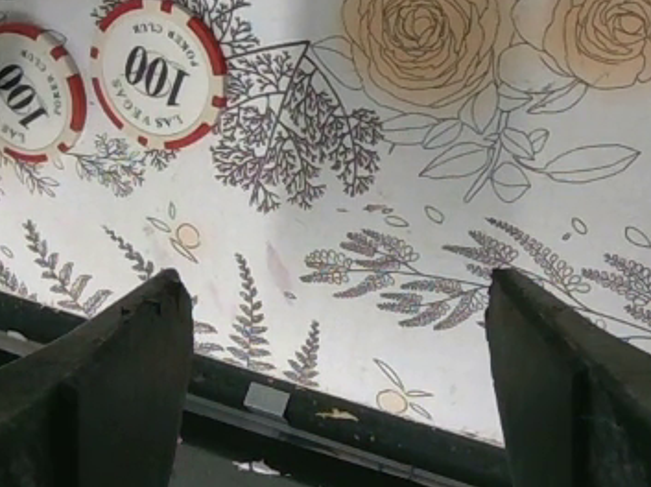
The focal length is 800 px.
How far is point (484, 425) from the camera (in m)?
0.214
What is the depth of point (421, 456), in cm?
22.8
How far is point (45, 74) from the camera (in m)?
0.223
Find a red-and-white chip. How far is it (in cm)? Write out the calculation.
Location: (159, 65)
Edge pixels: (158, 0), (158, 148)
Size in the image = 148 - 0 = 148 px
True size ≈ 3.9 cm
Depth = focal length × true size / size in the image = 800 × 3.9 / 148 = 21.1 cm
